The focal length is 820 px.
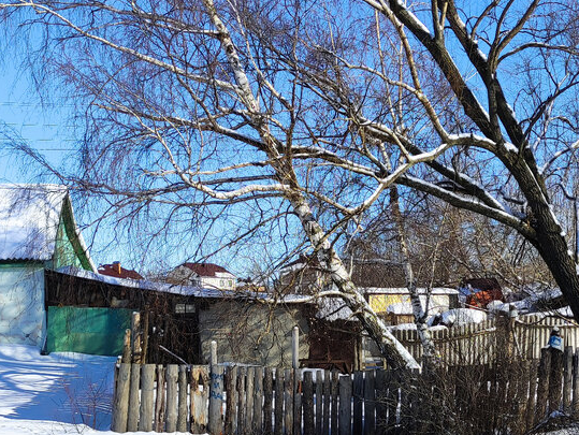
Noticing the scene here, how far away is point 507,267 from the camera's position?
1718cm

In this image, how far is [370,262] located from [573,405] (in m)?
4.32

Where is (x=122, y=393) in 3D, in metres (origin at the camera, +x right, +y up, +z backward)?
(-2.09, -2.26, -10.64)

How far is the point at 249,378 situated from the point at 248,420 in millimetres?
541

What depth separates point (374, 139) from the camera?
10.7 m

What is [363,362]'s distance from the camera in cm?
1831

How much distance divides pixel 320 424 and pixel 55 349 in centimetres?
1474

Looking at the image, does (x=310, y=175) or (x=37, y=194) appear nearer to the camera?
(x=310, y=175)

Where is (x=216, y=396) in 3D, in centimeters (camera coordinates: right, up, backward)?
(-93, -231, -1054)

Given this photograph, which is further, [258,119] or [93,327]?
[93,327]

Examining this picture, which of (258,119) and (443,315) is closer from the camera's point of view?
(258,119)

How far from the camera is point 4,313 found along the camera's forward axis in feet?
76.1

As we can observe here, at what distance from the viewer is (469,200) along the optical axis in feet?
36.9

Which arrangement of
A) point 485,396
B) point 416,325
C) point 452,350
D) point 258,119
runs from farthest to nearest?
point 416,325 > point 452,350 > point 258,119 > point 485,396

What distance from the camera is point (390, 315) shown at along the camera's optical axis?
21565mm

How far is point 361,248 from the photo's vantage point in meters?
11.9

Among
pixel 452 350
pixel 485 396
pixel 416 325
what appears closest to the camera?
pixel 485 396

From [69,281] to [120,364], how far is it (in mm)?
13461

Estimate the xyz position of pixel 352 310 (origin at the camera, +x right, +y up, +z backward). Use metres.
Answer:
(0.92, -1.36, -11.83)

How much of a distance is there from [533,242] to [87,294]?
1500 cm

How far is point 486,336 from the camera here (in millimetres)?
9481

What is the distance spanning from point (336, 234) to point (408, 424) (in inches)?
99.9

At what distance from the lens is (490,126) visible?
36.8ft
